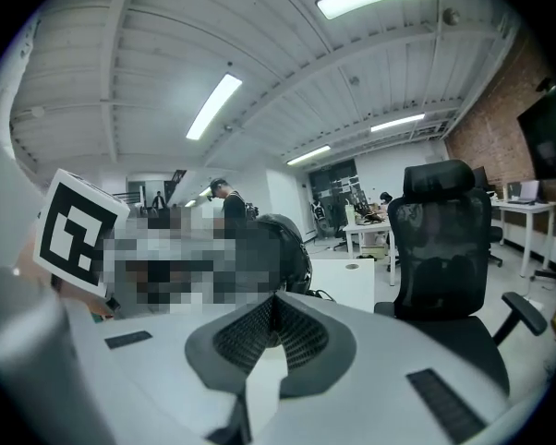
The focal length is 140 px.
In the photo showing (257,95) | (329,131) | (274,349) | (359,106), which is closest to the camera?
(274,349)

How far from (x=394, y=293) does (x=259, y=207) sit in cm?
333.2

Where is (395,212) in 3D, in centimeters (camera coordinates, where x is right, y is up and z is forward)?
(54.1, 4.6, 53.2)

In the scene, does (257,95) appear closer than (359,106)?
Yes

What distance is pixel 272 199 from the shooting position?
357.0cm

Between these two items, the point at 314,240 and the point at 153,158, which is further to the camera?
the point at 314,240

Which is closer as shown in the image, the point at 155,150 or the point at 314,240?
the point at 155,150

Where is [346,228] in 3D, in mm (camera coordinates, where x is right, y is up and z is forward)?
(842, -73, 1609)

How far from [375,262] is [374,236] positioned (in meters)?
0.471

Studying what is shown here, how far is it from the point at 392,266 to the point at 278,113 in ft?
9.495

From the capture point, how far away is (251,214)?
1504 millimetres

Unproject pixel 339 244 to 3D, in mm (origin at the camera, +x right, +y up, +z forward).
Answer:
(1534, -541, 3303)

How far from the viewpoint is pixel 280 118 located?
7.439 ft

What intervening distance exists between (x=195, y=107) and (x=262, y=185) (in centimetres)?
232.9

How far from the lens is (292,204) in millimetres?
4197

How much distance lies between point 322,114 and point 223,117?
1.849m

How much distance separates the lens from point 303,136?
301.5 centimetres

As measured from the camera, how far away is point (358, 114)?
2.220 meters

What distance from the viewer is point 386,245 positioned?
211.7cm

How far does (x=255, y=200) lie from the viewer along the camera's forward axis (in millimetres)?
3798

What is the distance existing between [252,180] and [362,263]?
365.7 centimetres

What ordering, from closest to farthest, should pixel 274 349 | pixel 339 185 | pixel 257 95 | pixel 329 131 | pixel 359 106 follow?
pixel 274 349 < pixel 257 95 < pixel 359 106 < pixel 329 131 < pixel 339 185

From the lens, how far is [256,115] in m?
1.853
